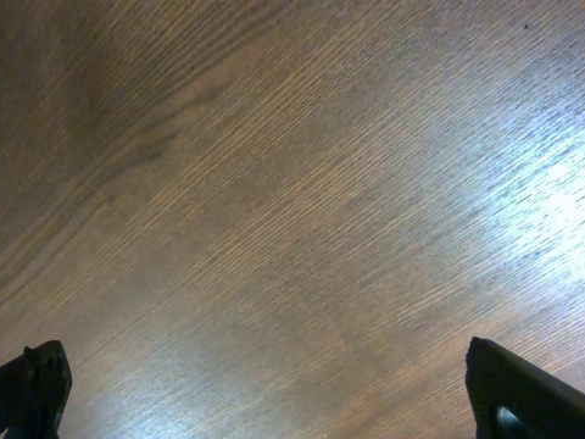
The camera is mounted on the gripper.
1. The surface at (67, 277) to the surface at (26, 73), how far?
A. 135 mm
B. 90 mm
A. 135 mm
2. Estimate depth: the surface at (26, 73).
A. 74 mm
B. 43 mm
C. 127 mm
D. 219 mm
D. 219 mm
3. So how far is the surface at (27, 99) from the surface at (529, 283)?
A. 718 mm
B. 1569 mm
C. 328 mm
C. 328 mm
